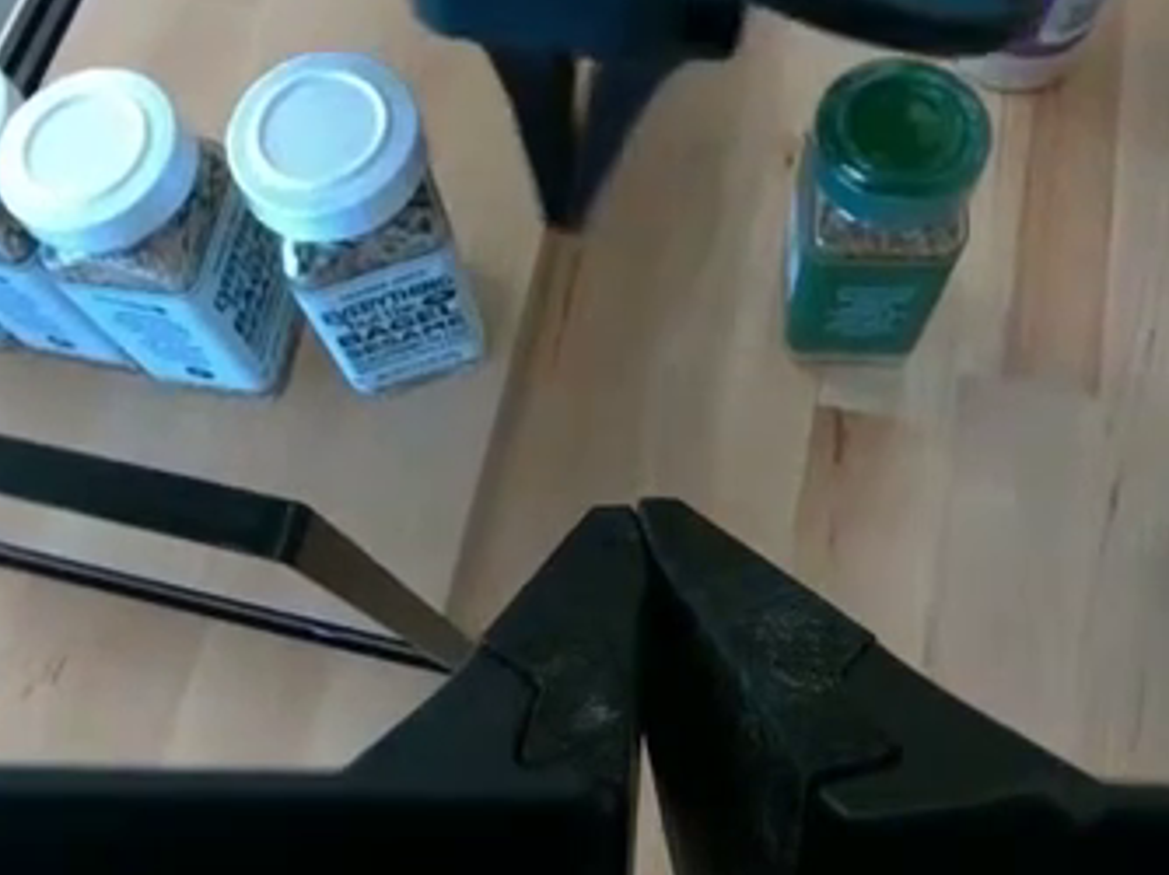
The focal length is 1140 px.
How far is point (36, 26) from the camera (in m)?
0.45
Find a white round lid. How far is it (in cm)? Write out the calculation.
Location: (320, 141)
Edge pixels: (229, 147), (421, 147)
Span in the image = 421 - 229 = 192 px
True span: about 4.4 cm
Distance from the camera = focal length * true span / span in the image = 1140 * 4.4 / 192 = 26.1 cm
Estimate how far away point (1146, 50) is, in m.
0.41
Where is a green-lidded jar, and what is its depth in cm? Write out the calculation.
Location: (904, 131)
Edge pixels: (795, 192), (968, 237)
Span in the image = sqrt((968 - 795)^2 + (237 - 192)^2) = 179 px
True span: about 4.7 cm
Distance from the camera = focal length * true span / span in the image = 1140 * 4.7 / 179 = 29.9 cm
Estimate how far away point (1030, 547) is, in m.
0.35
